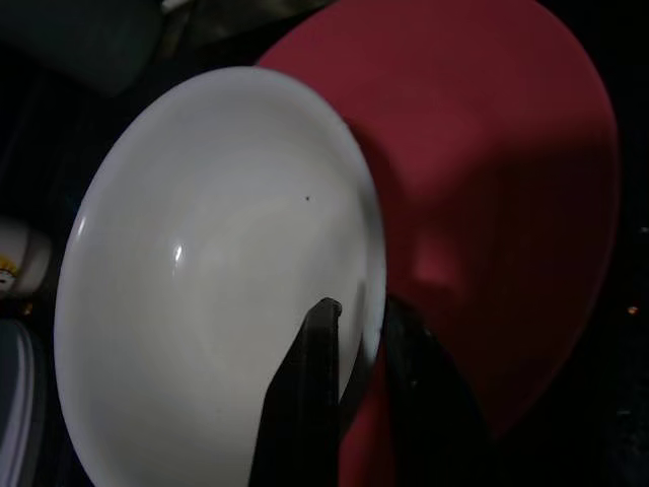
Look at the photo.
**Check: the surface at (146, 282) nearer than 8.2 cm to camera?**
no

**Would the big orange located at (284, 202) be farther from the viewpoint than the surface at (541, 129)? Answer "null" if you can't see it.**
null

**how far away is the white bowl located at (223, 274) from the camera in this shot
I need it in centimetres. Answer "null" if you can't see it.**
17.3 cm

